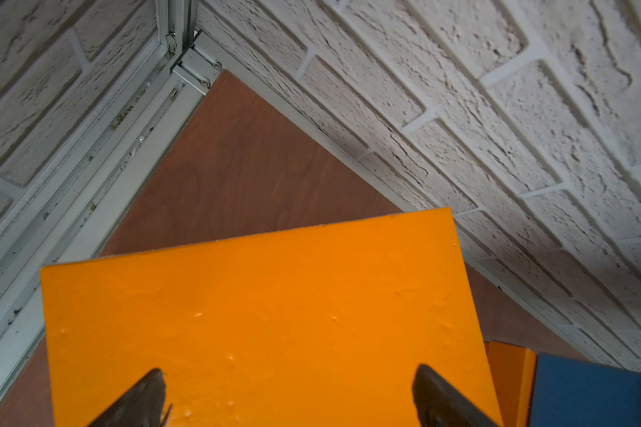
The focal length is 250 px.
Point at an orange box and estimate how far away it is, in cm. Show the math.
Position in the image: (288, 327)
Endpoints: (51, 383), (477, 321)
Apparent size = √((477 − 51)² + (383 − 321)²) = 430 px
True size ≈ 33.0 cm
Depth = focal length × true size ÷ apparent size = 250 × 33.0 ÷ 430 = 19.2 cm
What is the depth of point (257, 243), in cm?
17.6
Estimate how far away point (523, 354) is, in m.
0.292
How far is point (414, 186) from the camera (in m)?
0.395
